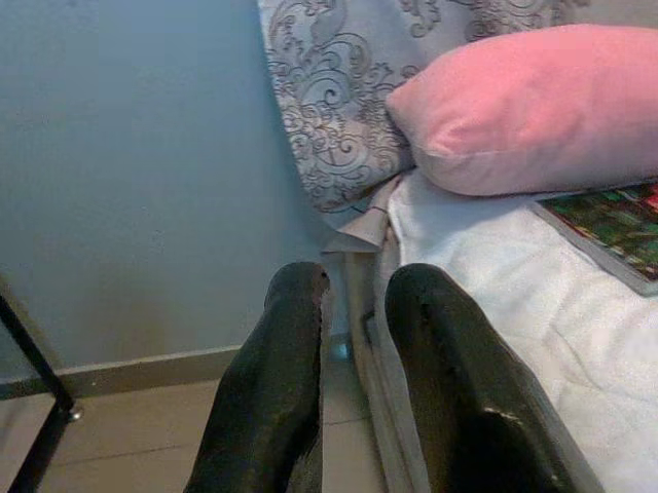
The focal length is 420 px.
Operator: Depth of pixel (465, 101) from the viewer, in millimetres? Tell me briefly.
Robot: The camera sees pixel (465, 101) at a depth of 408 millimetres.
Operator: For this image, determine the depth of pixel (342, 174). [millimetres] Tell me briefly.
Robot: Pixel (342, 174) sits 589 millimetres from the camera.
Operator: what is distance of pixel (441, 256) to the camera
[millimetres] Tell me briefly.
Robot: In this image, the depth of pixel (441, 256) is roughly 428 millimetres.
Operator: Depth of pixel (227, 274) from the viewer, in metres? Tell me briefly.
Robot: The distance between the lens and pixel (227, 274) is 0.89 metres.
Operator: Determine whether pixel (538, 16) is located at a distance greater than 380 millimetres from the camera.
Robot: Yep.
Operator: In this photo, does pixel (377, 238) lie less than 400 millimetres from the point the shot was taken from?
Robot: Nope.
